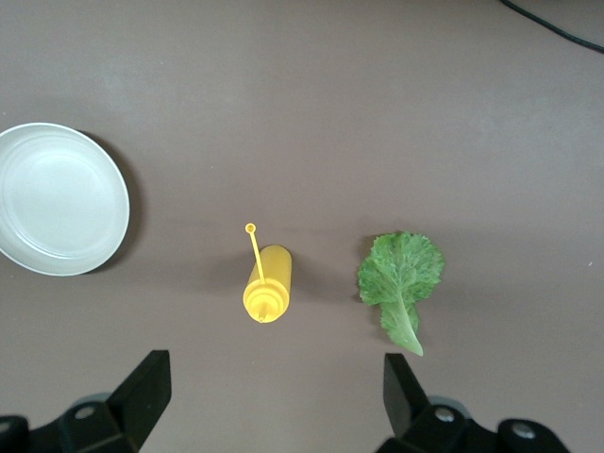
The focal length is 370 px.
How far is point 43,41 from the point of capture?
1.472 feet

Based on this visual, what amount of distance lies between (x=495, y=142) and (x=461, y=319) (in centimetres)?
25.5

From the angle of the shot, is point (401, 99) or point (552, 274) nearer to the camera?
point (401, 99)

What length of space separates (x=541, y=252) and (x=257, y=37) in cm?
48.4

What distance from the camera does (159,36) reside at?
0.449 meters

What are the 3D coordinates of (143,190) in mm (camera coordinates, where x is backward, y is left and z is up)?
(-489, 216, 51)

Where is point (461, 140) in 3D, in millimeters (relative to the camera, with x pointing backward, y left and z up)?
(-480, -207, 117)

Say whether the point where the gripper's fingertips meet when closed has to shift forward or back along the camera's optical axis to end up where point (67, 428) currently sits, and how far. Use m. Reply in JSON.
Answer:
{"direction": "back", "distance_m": 0.065}

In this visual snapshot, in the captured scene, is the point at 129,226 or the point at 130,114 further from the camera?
the point at 129,226

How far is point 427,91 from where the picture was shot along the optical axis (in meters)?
0.467

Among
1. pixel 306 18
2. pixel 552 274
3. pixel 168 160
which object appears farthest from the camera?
pixel 552 274

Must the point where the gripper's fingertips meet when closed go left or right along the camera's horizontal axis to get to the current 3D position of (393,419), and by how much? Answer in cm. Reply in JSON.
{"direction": "right", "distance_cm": 4.3}

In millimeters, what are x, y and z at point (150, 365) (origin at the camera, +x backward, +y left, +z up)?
(-133, 56, -50)

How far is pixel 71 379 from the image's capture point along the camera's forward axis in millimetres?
548

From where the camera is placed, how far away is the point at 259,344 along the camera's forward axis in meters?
0.540

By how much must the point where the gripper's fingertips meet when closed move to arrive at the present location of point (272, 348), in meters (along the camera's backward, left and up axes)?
(-0.378, 0.037, -0.119)

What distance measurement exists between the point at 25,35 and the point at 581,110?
71.3 centimetres

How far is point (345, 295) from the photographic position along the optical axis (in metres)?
0.526

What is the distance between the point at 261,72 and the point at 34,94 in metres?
0.292

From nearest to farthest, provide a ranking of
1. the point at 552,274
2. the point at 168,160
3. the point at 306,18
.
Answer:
the point at 306,18 → the point at 168,160 → the point at 552,274

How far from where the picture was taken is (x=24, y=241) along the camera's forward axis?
491 millimetres

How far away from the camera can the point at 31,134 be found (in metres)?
0.456

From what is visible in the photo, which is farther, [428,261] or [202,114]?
[428,261]

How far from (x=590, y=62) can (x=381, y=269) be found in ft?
1.224

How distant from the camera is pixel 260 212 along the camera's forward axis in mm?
498

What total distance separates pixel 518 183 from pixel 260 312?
15.26 inches

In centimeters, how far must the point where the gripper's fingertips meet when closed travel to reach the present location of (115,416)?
7.1
